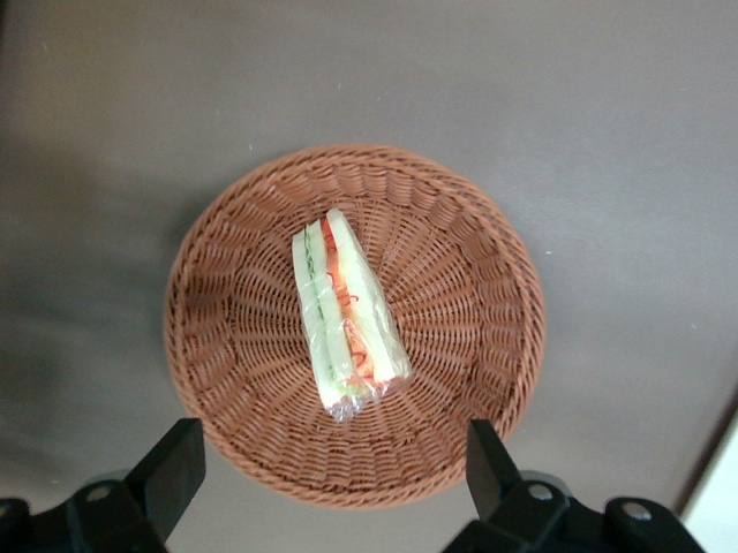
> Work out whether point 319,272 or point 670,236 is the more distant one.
point 670,236
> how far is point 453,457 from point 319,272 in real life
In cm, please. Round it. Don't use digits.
nineteen centimetres
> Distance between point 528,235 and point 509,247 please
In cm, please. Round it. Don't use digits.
six centimetres
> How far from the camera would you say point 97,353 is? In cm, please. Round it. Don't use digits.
forty-one centimetres
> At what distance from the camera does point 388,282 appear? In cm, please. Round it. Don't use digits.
thirty-seven centimetres
